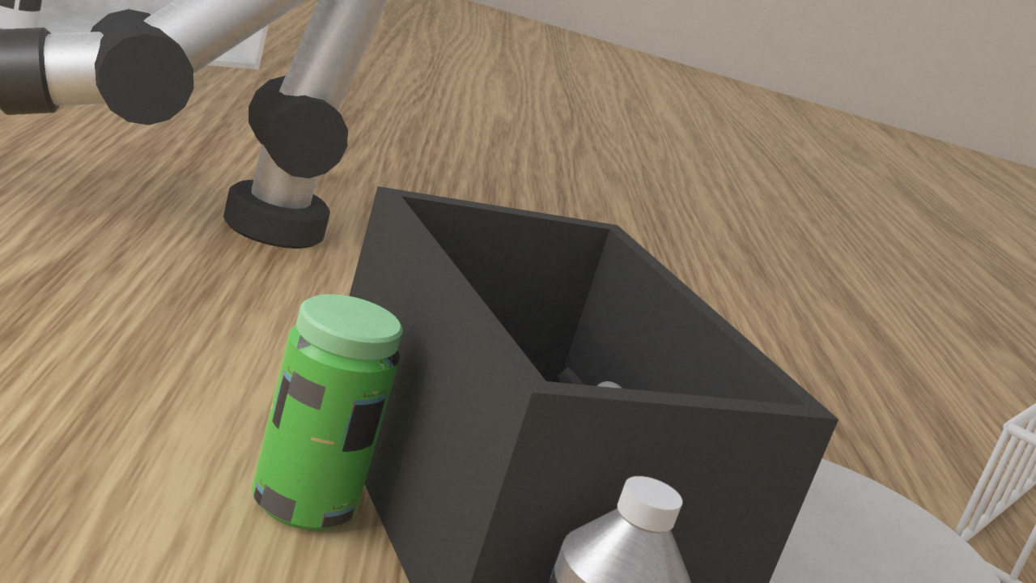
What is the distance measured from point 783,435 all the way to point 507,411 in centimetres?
16.7

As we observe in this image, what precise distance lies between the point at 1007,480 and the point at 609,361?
383 mm

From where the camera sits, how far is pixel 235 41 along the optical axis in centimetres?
105.3

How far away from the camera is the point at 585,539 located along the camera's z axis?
61.1cm

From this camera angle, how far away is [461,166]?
1.649 m

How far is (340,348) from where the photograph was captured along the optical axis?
700 millimetres

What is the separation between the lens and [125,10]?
1.043 m

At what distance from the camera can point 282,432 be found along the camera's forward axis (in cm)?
72.5

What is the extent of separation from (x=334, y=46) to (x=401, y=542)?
0.553m

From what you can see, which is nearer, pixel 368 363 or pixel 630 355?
pixel 368 363

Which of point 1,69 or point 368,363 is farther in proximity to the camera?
point 1,69

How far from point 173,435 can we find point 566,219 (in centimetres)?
32.9

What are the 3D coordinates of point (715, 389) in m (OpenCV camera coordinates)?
(0.128, 0.064, 0.786)

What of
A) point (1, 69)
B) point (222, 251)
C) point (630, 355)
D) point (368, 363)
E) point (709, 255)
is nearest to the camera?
point (368, 363)

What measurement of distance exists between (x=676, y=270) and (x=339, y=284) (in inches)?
20.02

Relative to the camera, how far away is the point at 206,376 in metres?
0.892

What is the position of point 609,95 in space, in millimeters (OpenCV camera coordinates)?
(188, -405, 2504)

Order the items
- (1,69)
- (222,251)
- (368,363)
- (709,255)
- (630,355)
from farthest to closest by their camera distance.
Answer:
(709,255), (222,251), (1,69), (630,355), (368,363)

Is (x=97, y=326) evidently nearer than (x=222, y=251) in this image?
Yes

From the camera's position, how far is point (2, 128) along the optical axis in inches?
49.66

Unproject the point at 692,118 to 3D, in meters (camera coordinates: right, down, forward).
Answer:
(0.366, -0.363, 2.541)

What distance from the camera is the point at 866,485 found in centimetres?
100.3

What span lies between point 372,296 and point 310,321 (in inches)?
5.55
